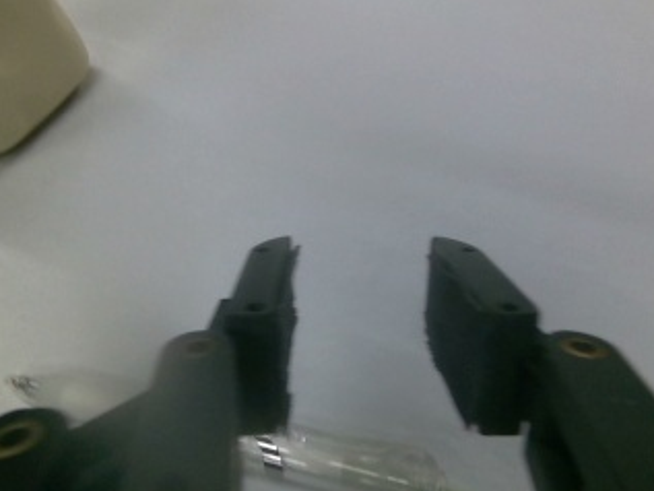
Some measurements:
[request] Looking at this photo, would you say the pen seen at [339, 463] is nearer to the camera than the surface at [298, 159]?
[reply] Yep
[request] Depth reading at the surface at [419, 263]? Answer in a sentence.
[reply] I'd say 160 mm.
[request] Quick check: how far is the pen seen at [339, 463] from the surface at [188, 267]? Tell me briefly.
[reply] About 86 mm, straight-line.
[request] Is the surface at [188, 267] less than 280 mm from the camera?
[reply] Yep
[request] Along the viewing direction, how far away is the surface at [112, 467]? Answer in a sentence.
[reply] The surface at [112, 467] sits about 56 mm away.
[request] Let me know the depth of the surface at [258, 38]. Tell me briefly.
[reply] About 233 mm from the camera.
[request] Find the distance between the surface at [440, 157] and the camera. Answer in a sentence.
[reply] I'd say 184 mm.
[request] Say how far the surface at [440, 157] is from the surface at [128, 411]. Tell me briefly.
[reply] About 153 mm.
